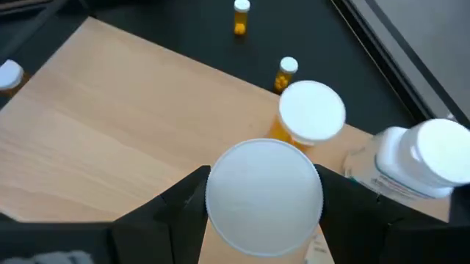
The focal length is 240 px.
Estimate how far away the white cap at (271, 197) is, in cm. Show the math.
Physical size ≈ 4.4 cm
Edges: (205, 197), (322, 197)
Size in the image = 322 − 205 = 117 px
Distance from the camera = focal length × physical size ÷ size in the image = 240 × 4.4 ÷ 117 = 9.0 cm
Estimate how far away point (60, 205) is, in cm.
19.0
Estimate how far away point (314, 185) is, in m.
0.090
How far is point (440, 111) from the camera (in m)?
1.447
